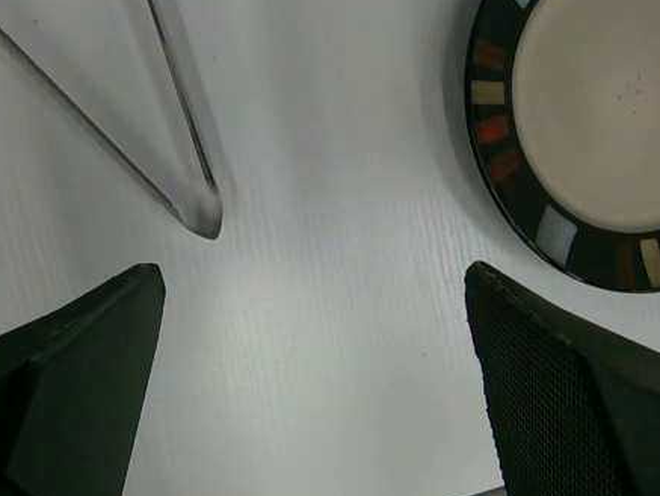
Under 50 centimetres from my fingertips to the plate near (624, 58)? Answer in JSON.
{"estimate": true}

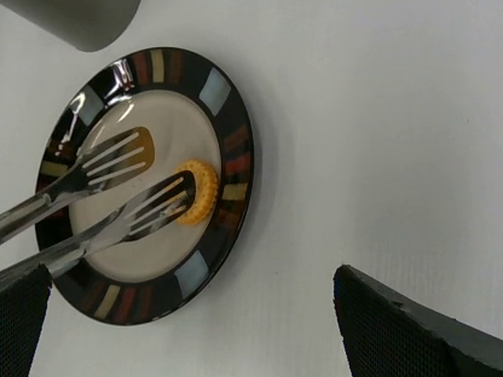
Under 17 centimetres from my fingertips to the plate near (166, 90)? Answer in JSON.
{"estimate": false}

